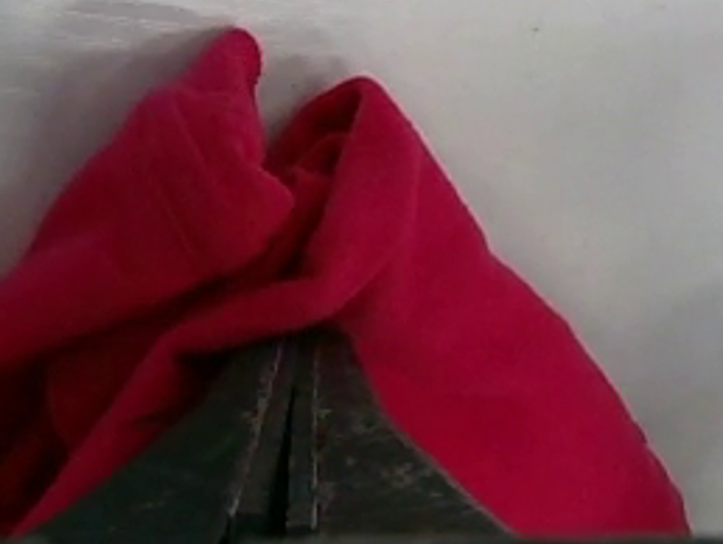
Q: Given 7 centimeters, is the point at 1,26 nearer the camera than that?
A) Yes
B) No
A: B) No
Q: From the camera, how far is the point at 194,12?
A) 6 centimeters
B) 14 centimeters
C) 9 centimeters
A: B) 14 centimeters
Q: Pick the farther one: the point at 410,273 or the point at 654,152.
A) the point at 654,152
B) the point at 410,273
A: A) the point at 654,152
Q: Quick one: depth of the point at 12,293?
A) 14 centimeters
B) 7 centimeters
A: A) 14 centimeters
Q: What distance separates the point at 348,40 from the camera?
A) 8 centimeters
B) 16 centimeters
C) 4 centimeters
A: B) 16 centimeters
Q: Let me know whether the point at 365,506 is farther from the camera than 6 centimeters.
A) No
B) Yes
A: B) Yes
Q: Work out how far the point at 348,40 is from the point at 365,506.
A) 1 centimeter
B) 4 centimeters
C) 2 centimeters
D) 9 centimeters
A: D) 9 centimeters
